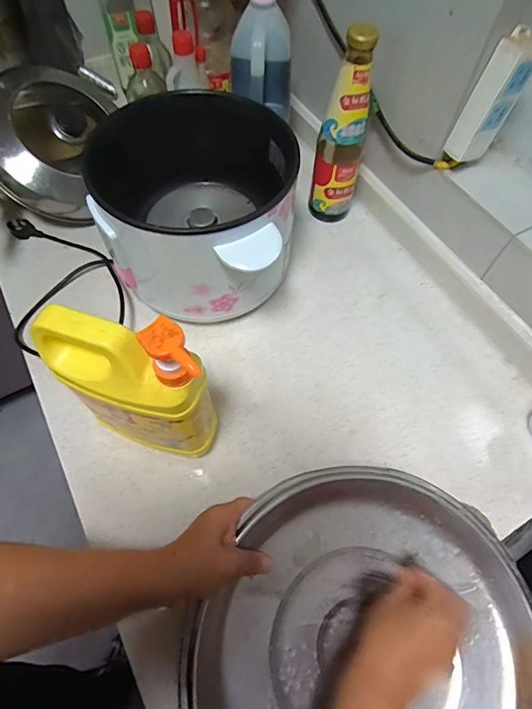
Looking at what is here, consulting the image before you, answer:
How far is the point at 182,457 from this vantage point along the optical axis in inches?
19.74

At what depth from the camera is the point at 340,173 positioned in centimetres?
62.0

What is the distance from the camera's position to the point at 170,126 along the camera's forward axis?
51.9cm

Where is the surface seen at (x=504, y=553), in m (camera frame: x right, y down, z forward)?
(0.241, 0.202, 0.419)

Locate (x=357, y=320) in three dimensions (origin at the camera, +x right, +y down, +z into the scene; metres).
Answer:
(0.136, -0.050, 0.613)

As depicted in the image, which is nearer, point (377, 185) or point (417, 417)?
point (417, 417)

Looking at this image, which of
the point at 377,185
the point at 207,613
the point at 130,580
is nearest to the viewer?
the point at 130,580

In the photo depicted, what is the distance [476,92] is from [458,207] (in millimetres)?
140

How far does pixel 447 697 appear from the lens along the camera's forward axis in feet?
1.278

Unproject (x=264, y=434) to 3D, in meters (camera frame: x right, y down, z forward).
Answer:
(-0.002, 0.101, 0.521)

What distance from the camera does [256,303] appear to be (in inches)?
22.73

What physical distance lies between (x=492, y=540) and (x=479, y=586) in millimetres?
48

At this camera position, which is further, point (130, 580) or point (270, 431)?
point (270, 431)

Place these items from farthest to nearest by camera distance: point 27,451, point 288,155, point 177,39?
point 27,451
point 177,39
point 288,155

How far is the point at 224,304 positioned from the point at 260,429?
0.167m

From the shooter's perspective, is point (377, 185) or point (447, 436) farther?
point (377, 185)

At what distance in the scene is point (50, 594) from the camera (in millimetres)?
313

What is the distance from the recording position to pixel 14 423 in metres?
1.355

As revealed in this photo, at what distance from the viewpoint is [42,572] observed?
12.45 inches

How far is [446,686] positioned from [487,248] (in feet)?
1.651

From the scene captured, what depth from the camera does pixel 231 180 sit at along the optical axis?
2.074 feet

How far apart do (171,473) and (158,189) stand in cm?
37.8

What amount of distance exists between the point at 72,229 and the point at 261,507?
0.543m
